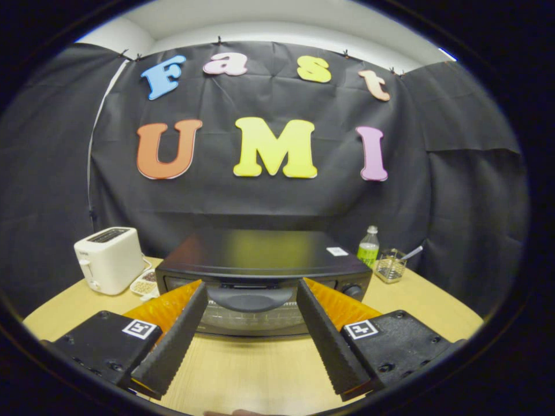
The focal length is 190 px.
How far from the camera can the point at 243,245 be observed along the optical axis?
1.097 feet

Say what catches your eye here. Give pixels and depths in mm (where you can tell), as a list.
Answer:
- table [250,370]
- toaster oven [262,277]: 227 mm

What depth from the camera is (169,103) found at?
64.9 cm

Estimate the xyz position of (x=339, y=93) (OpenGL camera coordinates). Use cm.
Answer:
(34.9, 69.3, -79.0)

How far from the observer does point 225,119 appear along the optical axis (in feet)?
2.313

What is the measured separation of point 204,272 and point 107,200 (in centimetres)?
76.9

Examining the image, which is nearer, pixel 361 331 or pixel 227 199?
pixel 361 331

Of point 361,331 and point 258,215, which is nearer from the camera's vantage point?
point 361,331

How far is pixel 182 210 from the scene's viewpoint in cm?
66.9

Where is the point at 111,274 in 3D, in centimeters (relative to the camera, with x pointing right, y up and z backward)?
(-39.5, -18.4, -29.7)

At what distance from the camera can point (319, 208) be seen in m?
0.751

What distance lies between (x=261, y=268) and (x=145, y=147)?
30.44 inches

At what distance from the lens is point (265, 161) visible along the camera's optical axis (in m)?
0.732

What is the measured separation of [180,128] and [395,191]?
1049 millimetres

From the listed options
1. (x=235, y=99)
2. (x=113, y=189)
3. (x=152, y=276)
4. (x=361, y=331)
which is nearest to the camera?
(x=361, y=331)

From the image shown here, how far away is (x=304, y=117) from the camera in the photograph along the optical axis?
77.1 centimetres

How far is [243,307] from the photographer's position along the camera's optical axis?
196 millimetres

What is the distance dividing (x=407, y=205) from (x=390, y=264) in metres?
0.514
